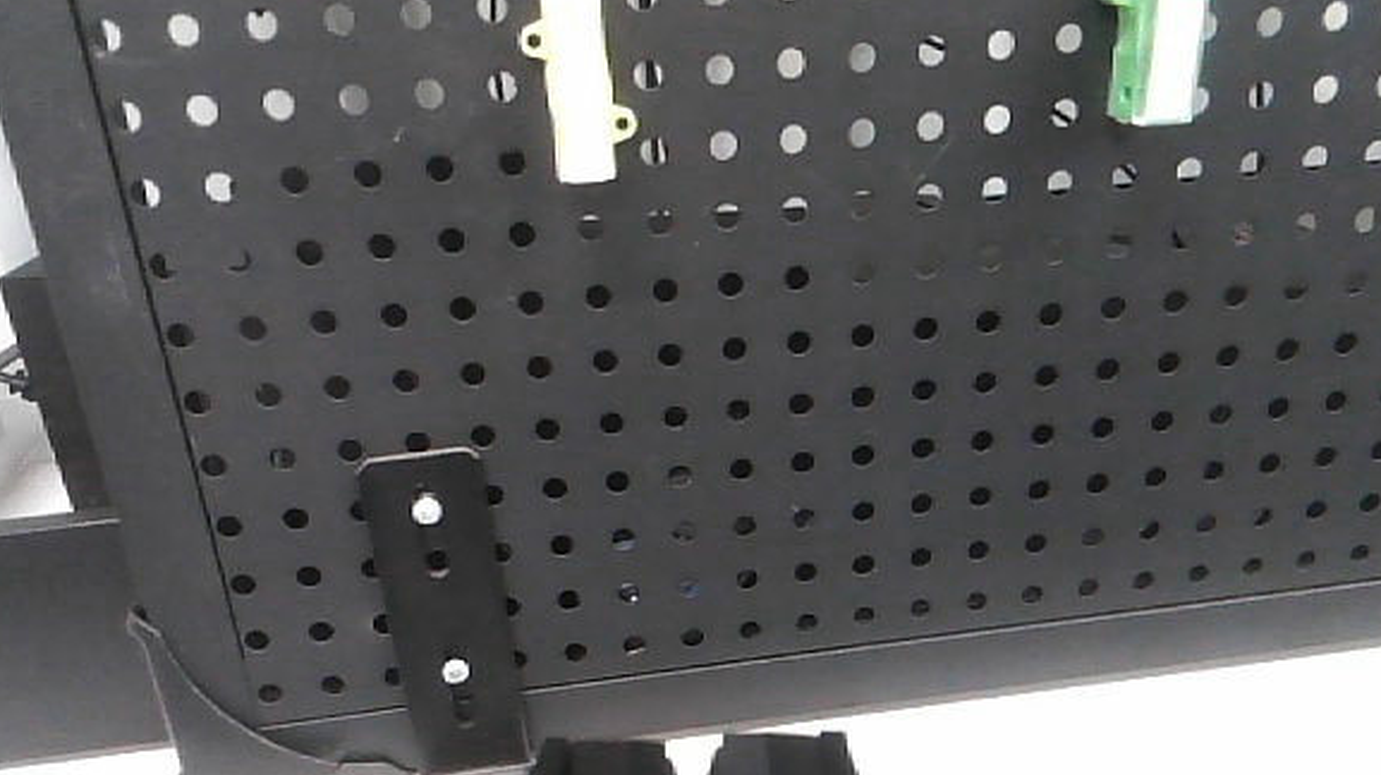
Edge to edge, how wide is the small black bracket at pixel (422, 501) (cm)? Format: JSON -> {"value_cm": 2.9}
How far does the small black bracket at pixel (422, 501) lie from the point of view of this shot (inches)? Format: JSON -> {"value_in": 11.5}
